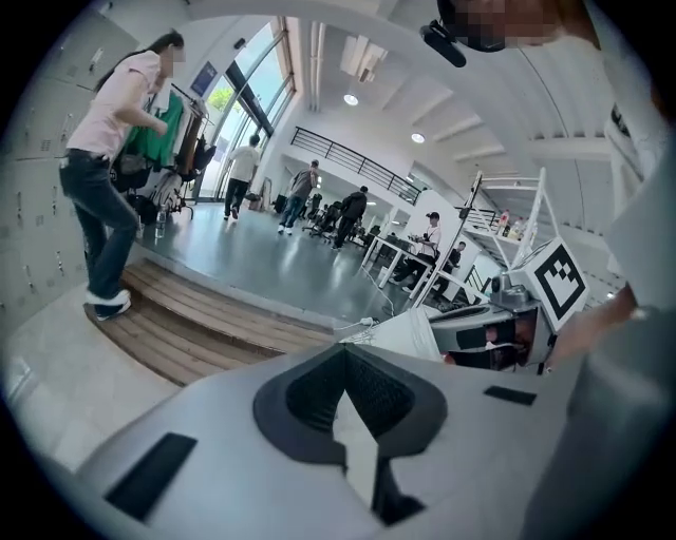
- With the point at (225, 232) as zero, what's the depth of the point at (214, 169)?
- 0.64 m
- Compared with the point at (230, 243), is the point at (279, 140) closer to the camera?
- no
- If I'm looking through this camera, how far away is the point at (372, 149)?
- 5.81 m
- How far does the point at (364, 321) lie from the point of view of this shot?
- 1.40 m
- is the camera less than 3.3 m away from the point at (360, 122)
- no
